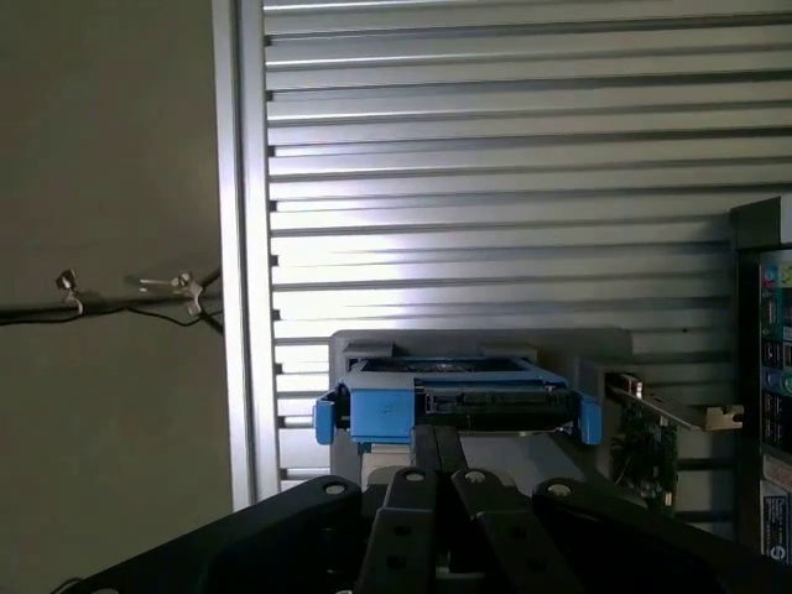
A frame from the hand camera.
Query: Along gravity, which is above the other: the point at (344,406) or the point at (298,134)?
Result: the point at (344,406)
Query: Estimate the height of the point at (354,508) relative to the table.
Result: ~10.2 in
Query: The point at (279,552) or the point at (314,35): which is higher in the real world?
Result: the point at (279,552)
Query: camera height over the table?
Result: ~14.1 in
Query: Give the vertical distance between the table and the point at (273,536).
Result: ~10.7 in
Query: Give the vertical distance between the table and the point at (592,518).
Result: ~10.5 in
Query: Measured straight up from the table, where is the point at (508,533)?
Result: ~10.9 in
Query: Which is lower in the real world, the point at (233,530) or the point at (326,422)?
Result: the point at (326,422)
